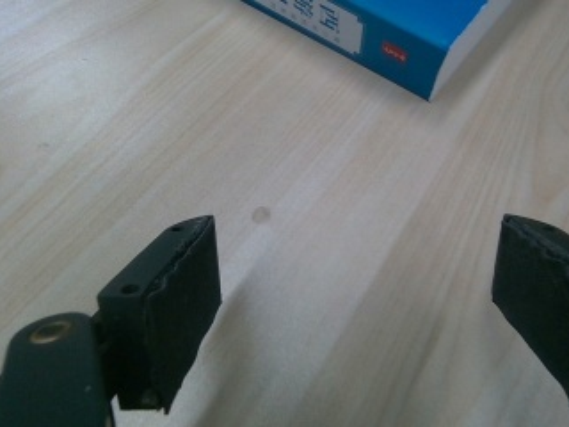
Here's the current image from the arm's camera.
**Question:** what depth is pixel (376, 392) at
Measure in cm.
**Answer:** ~10.6 cm

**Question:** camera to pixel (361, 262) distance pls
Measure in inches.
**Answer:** ~4.9 in

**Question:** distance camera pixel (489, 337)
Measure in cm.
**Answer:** ~11.2 cm

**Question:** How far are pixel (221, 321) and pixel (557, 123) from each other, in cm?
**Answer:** ~15.2 cm

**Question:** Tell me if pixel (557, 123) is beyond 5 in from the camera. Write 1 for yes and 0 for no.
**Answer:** 1

